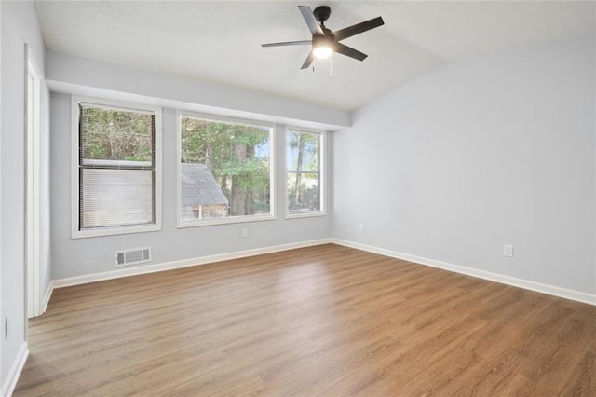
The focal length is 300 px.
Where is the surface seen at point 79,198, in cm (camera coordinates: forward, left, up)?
(357, 263, -1)

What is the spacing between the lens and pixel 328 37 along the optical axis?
2.71 m

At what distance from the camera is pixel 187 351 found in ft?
6.90

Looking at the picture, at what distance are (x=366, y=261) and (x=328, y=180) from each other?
1.99m

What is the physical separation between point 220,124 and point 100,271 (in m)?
2.62

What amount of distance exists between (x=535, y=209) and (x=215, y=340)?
363 cm

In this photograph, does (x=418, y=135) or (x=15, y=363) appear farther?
(x=418, y=135)

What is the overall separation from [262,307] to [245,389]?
1.17 metres

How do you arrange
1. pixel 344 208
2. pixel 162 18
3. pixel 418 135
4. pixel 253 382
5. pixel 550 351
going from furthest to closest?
pixel 344 208
pixel 418 135
pixel 162 18
pixel 550 351
pixel 253 382

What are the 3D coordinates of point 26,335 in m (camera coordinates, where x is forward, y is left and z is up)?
(2.10, 1.93, -0.97)

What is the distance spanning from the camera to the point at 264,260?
462 centimetres

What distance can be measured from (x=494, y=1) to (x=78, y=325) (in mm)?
4722

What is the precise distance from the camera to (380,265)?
14.4 ft

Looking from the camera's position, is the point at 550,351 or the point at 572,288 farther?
the point at 572,288

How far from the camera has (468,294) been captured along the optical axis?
3.25 m

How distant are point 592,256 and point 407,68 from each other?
3063 mm

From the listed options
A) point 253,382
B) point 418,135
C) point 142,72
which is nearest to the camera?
point 253,382

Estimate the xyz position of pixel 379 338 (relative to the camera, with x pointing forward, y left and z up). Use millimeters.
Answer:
(2291, -630, -1084)

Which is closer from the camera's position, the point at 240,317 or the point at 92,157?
the point at 240,317

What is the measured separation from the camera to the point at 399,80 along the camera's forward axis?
454cm

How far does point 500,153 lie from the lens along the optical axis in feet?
11.9

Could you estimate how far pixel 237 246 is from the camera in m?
4.79

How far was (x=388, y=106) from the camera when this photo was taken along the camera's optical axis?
16.1 ft
